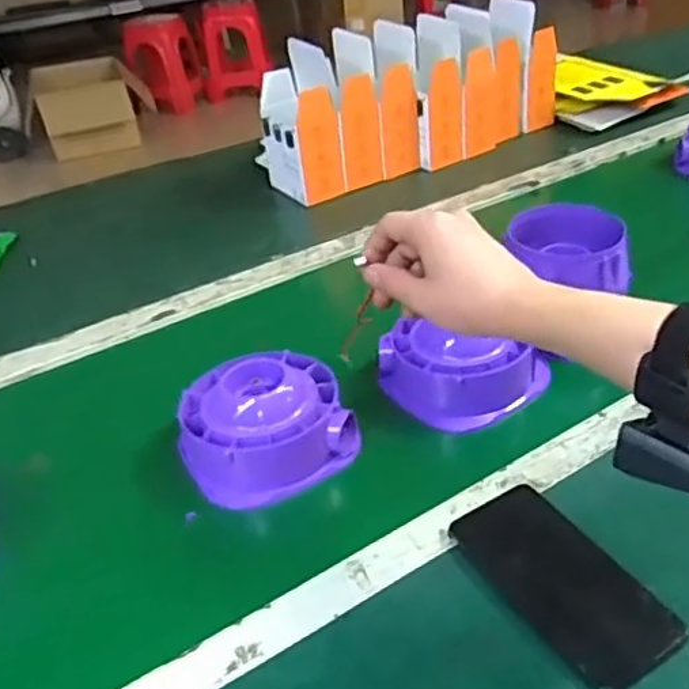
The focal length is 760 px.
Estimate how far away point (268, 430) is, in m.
0.60
